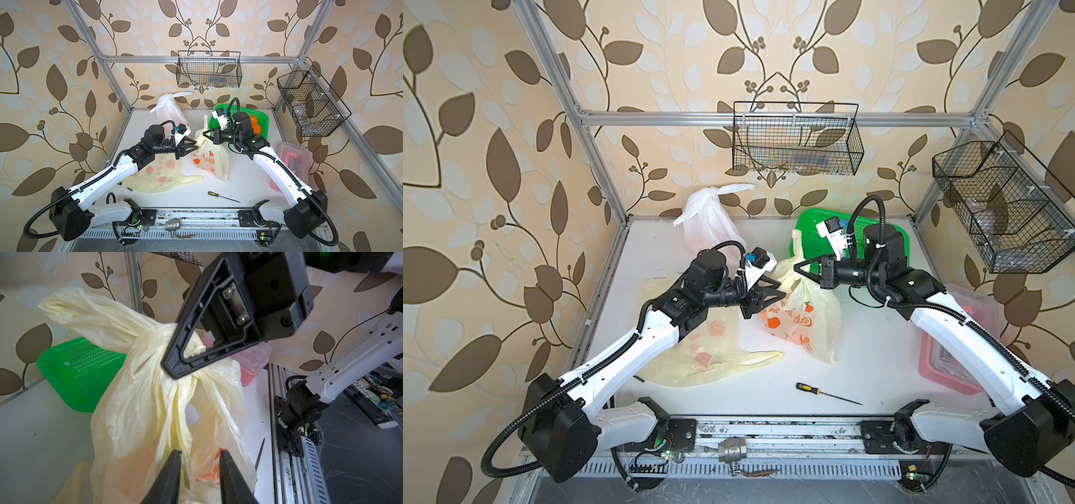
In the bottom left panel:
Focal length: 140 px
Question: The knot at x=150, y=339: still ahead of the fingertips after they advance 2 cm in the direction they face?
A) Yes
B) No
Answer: A) Yes

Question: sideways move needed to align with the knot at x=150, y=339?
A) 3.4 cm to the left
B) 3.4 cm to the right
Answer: A) 3.4 cm to the left

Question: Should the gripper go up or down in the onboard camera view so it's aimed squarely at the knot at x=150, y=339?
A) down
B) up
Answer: B) up

